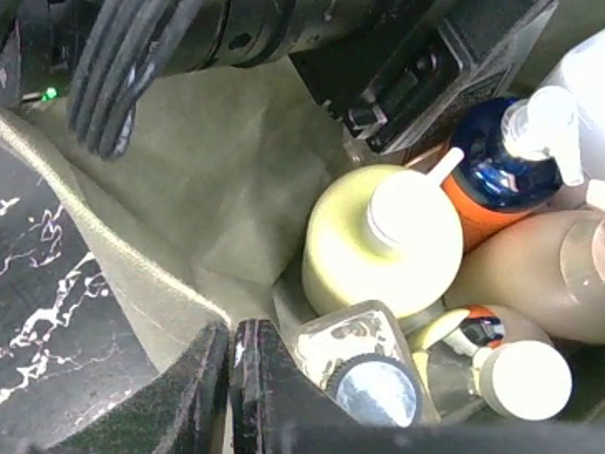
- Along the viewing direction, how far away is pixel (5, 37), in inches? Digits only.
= 5.3
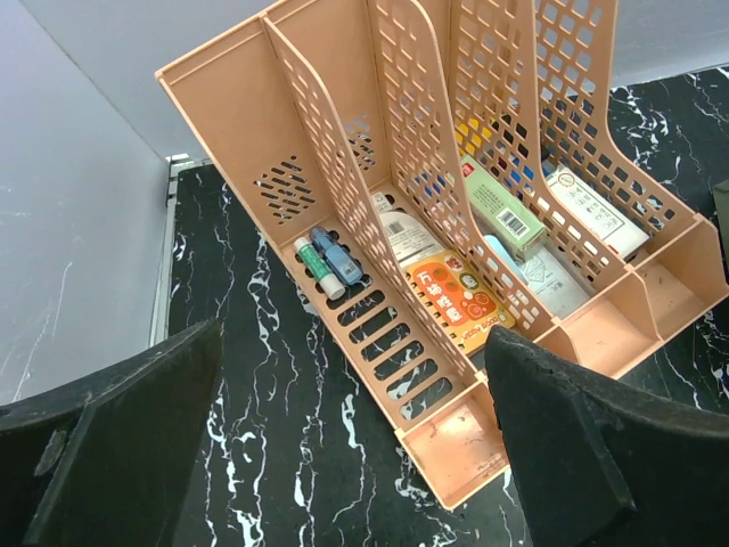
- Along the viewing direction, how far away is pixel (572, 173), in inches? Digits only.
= 18.6
